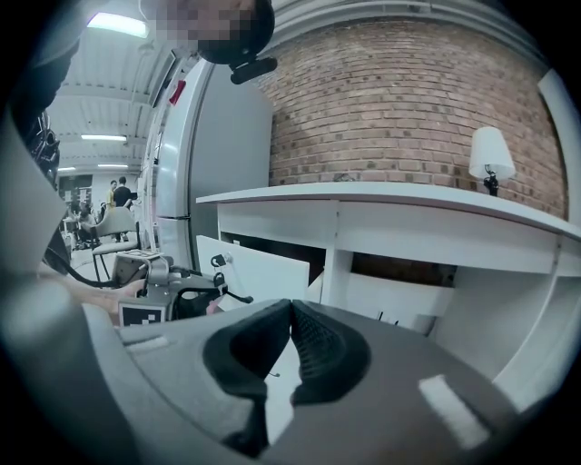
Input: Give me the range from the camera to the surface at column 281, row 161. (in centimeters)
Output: 86.4 cm.
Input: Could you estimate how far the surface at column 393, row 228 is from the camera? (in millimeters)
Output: 169 mm.
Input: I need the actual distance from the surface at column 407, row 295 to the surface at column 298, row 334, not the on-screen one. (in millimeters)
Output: 680 mm.
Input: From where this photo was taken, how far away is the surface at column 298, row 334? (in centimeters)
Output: 9.4 cm.
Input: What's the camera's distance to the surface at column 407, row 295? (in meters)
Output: 0.480 m.
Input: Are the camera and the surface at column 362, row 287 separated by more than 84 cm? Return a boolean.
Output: False
